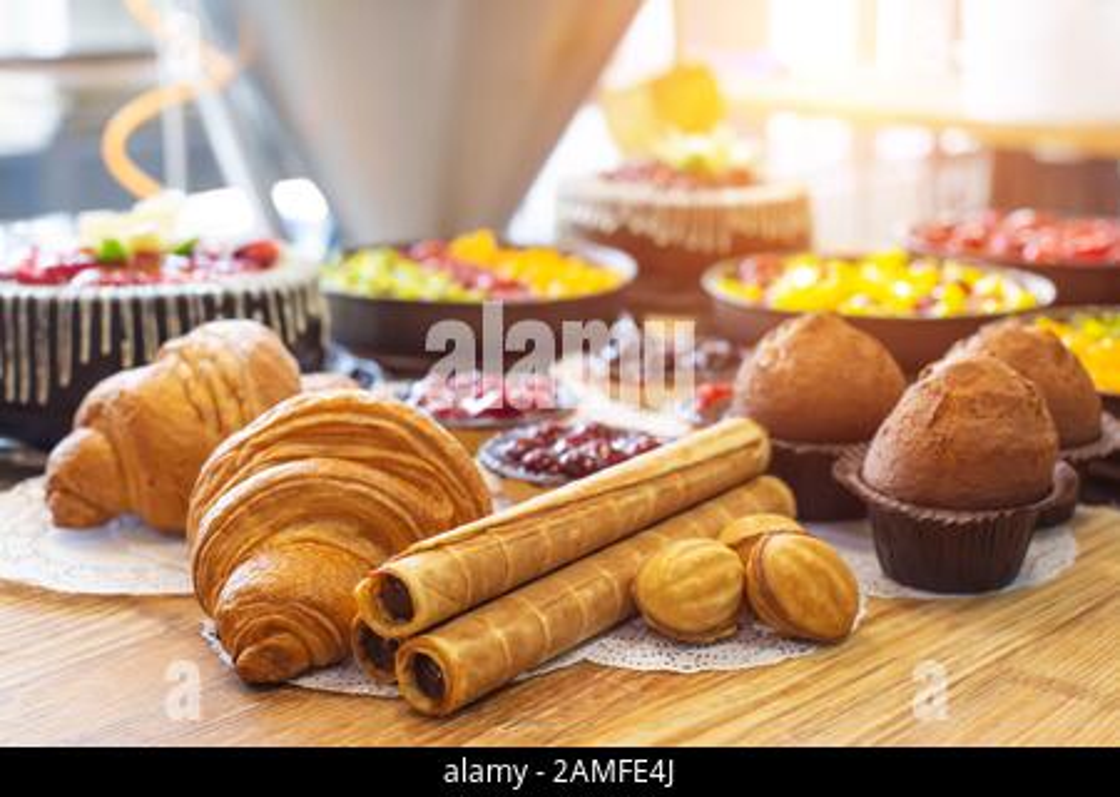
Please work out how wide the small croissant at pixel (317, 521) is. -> Approximately 2.9 inches.
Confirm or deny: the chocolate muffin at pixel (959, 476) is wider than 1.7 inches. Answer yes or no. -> Yes.
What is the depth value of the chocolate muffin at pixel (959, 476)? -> About 38.9 inches from the camera.
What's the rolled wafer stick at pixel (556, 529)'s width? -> 1.0 inches, roughly.
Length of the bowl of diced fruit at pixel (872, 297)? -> Somewhere around 7.4 inches.
